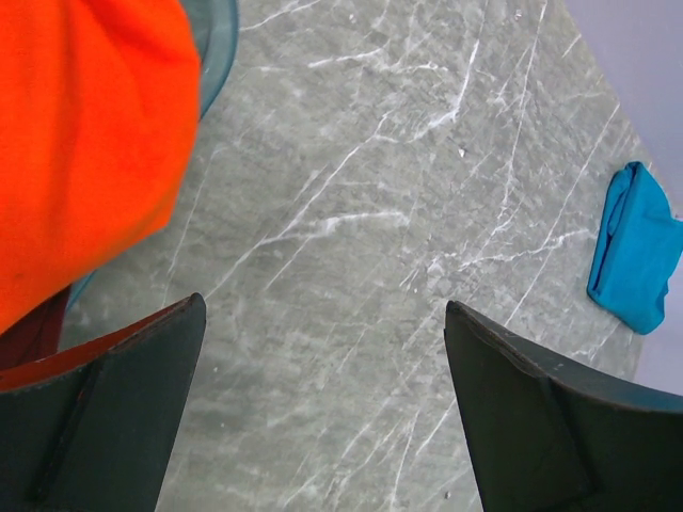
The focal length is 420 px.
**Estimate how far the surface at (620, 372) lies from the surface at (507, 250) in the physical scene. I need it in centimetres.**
I'd say 42.2 centimetres.

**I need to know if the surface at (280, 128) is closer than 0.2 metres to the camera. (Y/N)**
N

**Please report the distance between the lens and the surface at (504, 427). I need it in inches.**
Around 3.8 inches.

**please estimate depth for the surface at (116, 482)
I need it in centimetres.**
It's 9.2 centimetres away.

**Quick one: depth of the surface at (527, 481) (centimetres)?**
Around 8.4 centimetres.

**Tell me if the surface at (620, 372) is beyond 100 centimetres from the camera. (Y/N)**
N

